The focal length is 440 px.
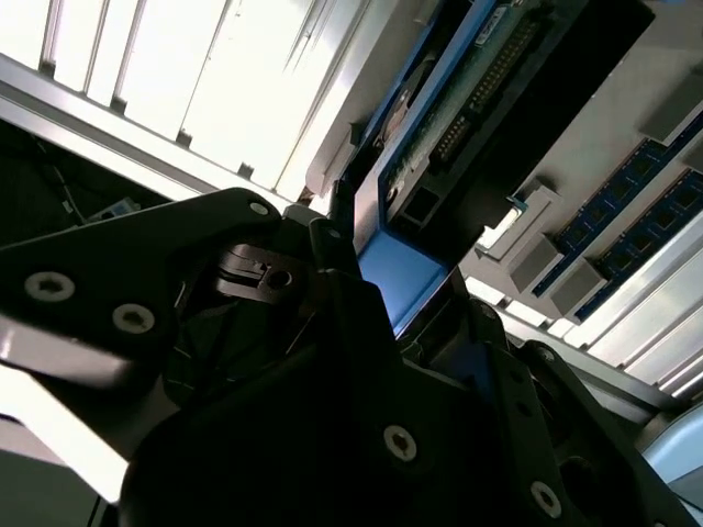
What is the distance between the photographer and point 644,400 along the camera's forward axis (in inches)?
14.06

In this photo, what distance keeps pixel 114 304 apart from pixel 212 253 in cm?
2.9

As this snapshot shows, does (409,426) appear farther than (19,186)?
No

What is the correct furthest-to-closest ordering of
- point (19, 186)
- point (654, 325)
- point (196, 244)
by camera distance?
point (19, 186) → point (654, 325) → point (196, 244)

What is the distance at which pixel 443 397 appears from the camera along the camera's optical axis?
0.09 meters

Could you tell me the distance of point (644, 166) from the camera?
232 mm

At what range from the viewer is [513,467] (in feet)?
0.23

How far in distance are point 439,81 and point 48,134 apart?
0.24 metres

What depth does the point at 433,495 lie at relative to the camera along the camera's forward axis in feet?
0.21

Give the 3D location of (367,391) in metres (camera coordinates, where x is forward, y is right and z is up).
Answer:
(0.071, 0.003, -0.021)

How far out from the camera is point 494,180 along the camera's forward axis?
104 millimetres

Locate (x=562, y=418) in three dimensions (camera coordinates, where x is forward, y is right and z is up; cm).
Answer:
(10.2, 5.1, -3.7)

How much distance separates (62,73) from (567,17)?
0.26 meters

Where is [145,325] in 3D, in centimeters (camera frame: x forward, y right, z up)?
(6.7, -3.1, -1.0)

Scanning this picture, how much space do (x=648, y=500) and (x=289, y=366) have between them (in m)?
0.07

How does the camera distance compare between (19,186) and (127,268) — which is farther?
(19,186)

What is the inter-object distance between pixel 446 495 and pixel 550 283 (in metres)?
0.22

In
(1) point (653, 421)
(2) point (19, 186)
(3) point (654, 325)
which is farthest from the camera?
(2) point (19, 186)

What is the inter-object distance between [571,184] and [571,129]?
0.03 meters

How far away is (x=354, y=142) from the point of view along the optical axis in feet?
0.75

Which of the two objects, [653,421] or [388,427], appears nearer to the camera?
[388,427]

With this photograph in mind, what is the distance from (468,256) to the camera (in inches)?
10.97

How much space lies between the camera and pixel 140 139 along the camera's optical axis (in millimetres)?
255
